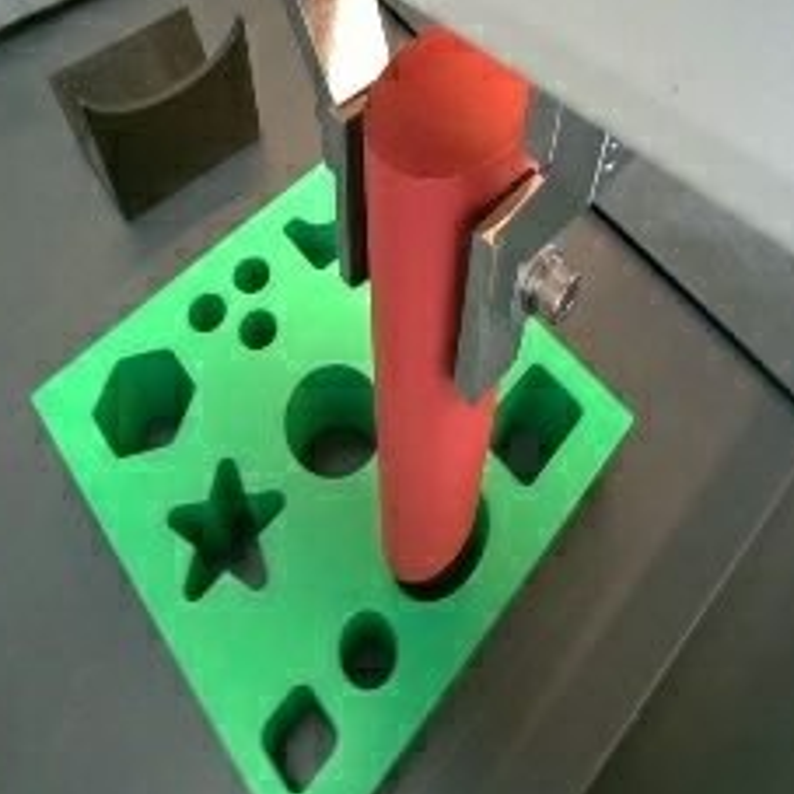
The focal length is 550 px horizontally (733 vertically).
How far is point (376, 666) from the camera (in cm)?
28.4
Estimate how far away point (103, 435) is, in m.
0.28
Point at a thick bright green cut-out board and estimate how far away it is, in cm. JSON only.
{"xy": [218, 358], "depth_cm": 30.2}
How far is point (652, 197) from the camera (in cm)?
40.0
